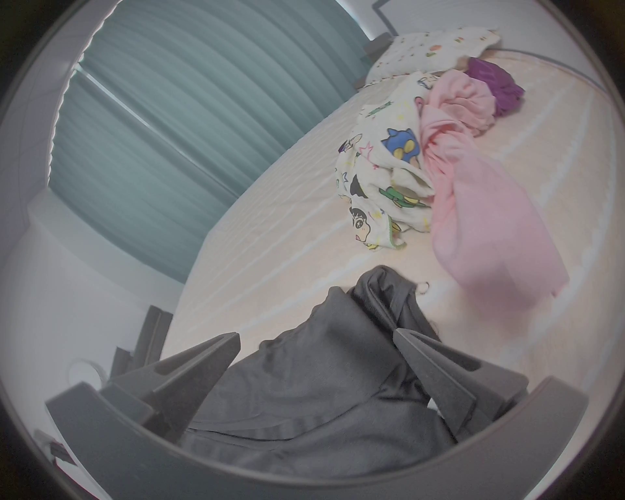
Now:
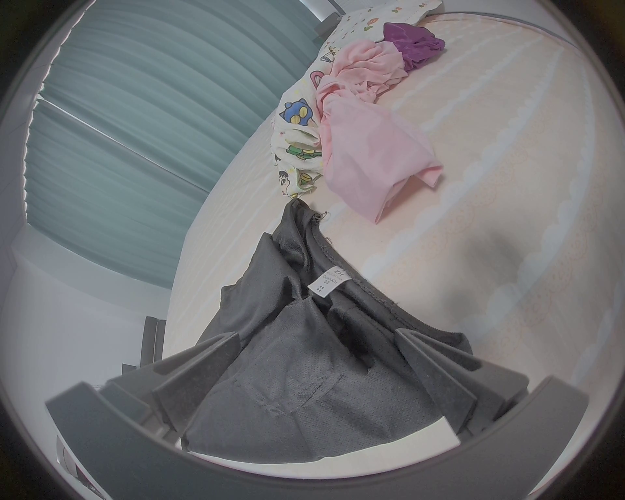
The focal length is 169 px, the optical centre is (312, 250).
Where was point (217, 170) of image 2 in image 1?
[249, 176]
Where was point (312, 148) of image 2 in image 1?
[417, 197]
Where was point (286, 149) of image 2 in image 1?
[381, 189]
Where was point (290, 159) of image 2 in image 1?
[383, 202]
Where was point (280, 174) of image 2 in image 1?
[355, 212]
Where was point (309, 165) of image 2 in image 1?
[408, 217]
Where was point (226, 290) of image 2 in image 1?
[268, 346]
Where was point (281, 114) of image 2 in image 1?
[384, 142]
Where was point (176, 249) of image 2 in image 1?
[194, 246]
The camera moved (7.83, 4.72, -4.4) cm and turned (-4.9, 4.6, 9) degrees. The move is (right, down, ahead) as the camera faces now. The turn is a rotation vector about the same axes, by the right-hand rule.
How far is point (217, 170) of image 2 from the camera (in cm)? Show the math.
Same point in image 1: (249, 176)
Lens distortion: too large to triangulate
Depth by eye ~ 124.5 cm
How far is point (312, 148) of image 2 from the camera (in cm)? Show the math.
Same point in image 1: (417, 197)
Lens distortion: too large to triangulate
Depth by eye ~ 18.6 cm
